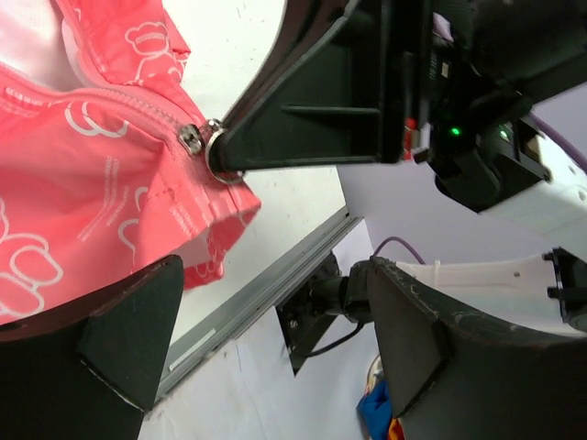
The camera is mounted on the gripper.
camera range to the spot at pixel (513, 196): 10.7 in
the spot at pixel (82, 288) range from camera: 9.8 in
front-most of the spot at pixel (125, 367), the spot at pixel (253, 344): The spot at pixel (125, 367)
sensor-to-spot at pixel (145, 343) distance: 4.3 in
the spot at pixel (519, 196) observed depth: 10.7 in
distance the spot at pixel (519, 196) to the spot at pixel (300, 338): 15.3 in
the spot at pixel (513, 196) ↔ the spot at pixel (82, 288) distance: 12.7 in
